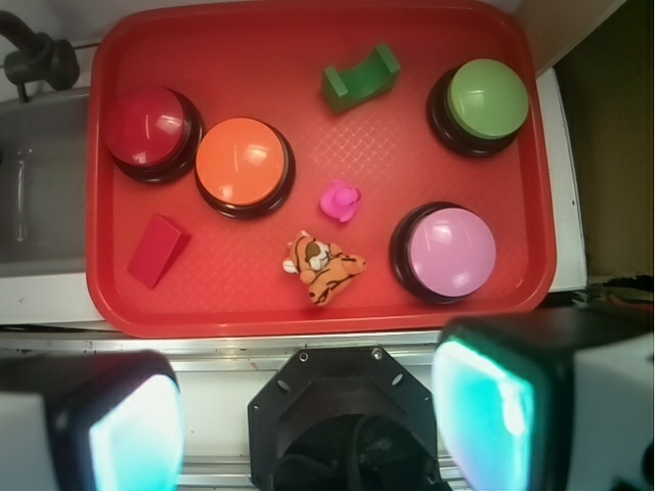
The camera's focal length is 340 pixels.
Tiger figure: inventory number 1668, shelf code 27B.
Find the depth of pixel [406, 173].

Around 306 mm.

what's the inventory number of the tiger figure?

The tiger figure's inventory number is 1668.

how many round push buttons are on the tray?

There are four round push buttons on the tray.

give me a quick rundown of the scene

A red tray holds red, orange, green and pink round buttons with dark bases, plus a curved green block, a red wedge-shaped block, a small pink toy and a tiger figure. A grey sink and dark faucet are partly visible to the left. The gripper's two fingers, with bright glowing faces, show at the bottom.

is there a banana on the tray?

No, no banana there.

